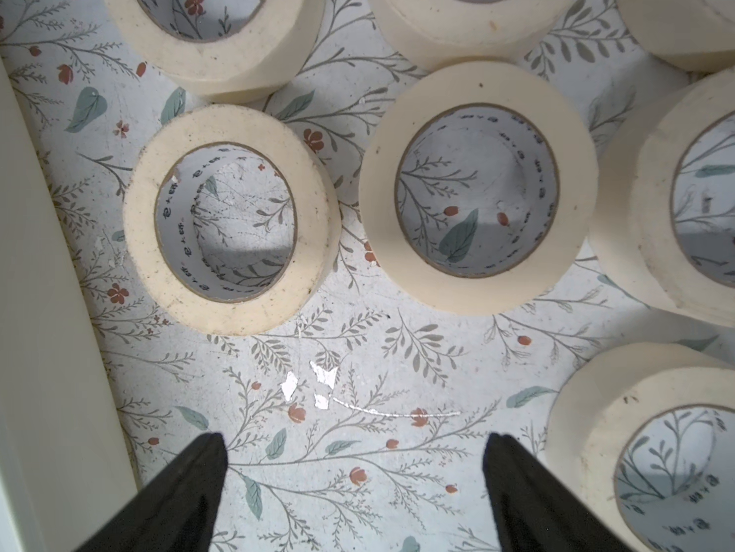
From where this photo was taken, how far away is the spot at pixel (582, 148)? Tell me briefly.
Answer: That's 16.3 cm.
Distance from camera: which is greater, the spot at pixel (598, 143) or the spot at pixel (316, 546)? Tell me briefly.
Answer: The spot at pixel (316, 546) is deeper.
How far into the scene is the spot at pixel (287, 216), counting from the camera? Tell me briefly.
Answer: Close to 21.3 cm.
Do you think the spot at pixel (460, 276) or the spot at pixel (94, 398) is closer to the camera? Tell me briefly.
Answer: the spot at pixel (460, 276)
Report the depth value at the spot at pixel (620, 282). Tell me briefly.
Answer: Roughly 20.0 cm from the viewpoint.
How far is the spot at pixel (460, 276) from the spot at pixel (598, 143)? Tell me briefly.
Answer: The distance is about 11.5 cm.
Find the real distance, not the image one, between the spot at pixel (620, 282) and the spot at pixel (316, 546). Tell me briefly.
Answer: Straight line: 25.6 cm.
